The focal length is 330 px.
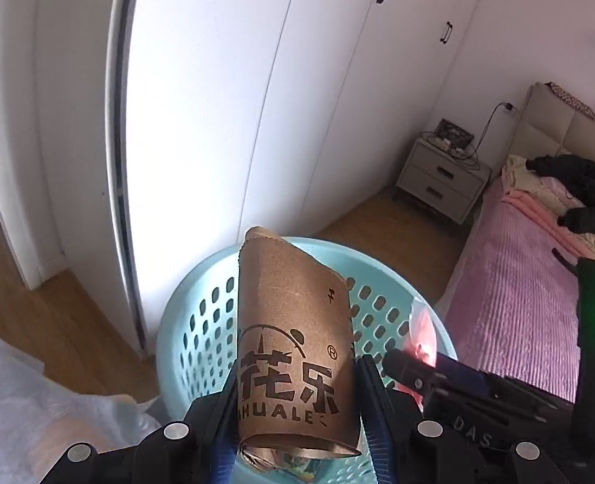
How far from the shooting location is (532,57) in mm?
1405

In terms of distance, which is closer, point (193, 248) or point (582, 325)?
point (582, 325)

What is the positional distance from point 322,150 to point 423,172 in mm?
1026

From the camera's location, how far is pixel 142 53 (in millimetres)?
389

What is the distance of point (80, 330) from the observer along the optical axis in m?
0.906

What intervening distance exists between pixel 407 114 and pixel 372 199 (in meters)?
0.556

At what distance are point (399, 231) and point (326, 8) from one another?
1.300 metres

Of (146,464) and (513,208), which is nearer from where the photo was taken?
(146,464)

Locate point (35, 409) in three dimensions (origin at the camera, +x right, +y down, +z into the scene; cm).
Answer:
(-16.3, 9.5, 13.7)

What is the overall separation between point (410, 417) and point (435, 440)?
0.015m

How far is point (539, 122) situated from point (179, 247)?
6.232 ft

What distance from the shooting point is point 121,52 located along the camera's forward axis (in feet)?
1.229

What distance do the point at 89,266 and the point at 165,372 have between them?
816mm

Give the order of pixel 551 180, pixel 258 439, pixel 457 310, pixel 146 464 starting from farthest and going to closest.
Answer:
pixel 551 180, pixel 457 310, pixel 258 439, pixel 146 464

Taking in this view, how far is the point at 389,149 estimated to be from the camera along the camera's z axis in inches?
66.75

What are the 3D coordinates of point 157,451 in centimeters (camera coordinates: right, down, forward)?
(-3.3, 4.7, 6.1)

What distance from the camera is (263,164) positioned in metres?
0.861

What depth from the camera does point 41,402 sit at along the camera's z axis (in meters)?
0.143

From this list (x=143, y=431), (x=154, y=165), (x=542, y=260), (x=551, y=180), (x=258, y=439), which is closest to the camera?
(x=258, y=439)

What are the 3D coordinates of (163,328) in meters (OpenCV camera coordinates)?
(-0.102, 0.063, 0.233)

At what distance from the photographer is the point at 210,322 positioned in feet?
1.045

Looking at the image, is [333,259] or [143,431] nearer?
[143,431]

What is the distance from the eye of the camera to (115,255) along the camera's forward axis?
2.076ft
